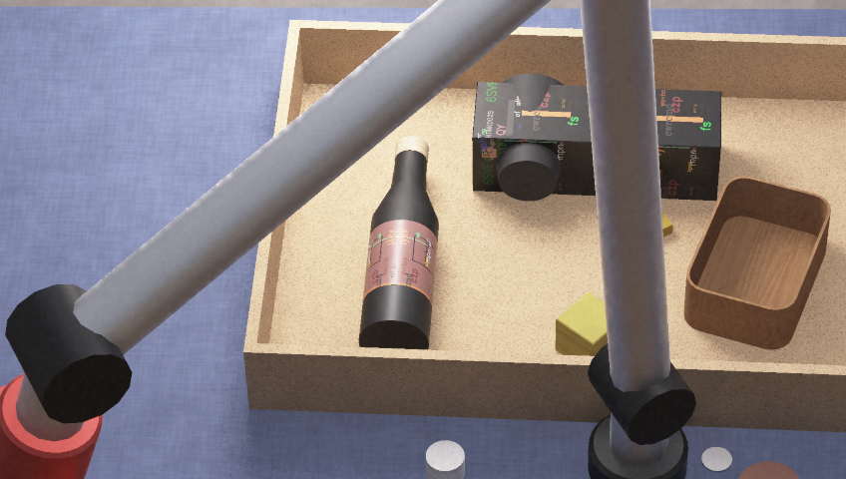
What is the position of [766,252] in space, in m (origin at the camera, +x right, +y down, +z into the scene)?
(0.303, 0.012, 2.574)

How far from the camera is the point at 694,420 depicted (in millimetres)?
2447

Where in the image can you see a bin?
(756,262)

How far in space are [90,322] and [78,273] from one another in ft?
2.292

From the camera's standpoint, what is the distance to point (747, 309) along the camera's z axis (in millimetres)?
2476

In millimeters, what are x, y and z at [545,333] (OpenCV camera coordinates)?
(106, 82, 2521)

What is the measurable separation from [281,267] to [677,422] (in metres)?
0.425

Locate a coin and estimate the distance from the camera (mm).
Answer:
(716, 459), 2426 mm

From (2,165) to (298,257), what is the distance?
301mm

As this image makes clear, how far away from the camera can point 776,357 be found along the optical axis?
2.497 metres

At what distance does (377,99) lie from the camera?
190.2cm

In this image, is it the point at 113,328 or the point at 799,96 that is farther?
the point at 799,96

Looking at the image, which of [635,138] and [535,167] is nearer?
[635,138]

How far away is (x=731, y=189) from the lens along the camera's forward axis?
257.4cm

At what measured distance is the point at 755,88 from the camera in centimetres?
269.9

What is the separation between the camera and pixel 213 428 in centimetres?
246.2

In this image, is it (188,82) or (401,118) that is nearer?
(401,118)

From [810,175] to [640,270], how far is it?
0.492m

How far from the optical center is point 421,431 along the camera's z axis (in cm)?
245.5
